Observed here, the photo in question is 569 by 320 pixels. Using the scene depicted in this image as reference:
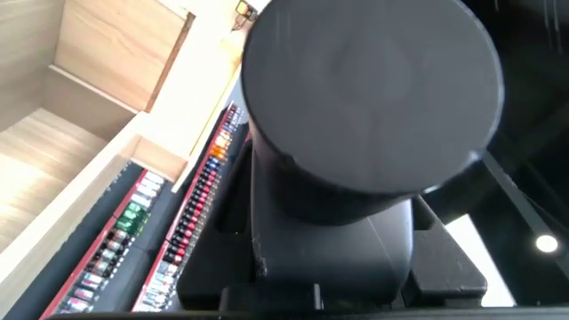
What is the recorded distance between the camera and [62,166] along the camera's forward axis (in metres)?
0.636

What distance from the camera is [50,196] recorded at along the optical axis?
587 millimetres

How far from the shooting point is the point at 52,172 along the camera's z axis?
0.613m

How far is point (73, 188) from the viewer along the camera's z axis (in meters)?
0.486

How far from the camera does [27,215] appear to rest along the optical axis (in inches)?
21.48

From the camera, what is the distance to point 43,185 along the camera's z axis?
0.586 meters
